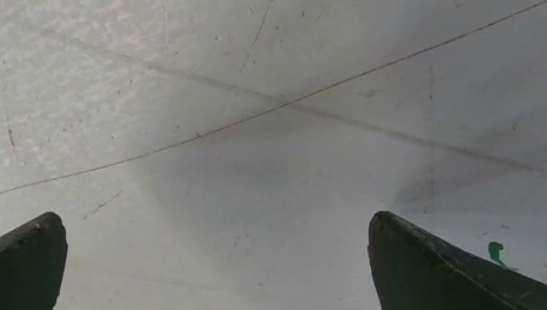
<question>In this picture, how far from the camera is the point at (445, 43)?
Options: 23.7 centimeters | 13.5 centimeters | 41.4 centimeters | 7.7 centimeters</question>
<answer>13.5 centimeters</answer>
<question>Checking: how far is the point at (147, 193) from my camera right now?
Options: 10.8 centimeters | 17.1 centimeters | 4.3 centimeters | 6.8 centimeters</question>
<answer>17.1 centimeters</answer>
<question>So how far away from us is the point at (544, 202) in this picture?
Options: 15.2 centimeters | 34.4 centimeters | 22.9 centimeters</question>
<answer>15.2 centimeters</answer>
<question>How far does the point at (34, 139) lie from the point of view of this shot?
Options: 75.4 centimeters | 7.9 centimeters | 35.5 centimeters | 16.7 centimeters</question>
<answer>16.7 centimeters</answer>
